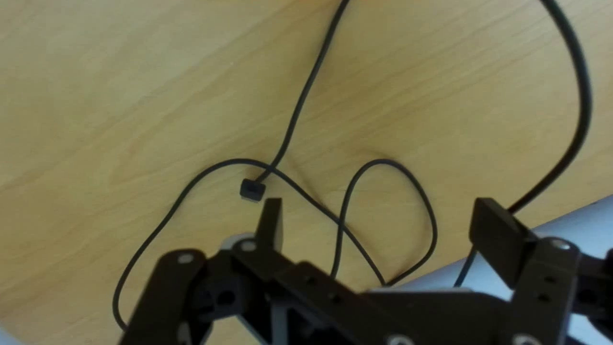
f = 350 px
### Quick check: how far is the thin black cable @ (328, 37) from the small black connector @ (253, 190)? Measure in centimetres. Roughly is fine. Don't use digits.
ten centimetres

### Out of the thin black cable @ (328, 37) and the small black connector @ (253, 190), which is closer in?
the thin black cable

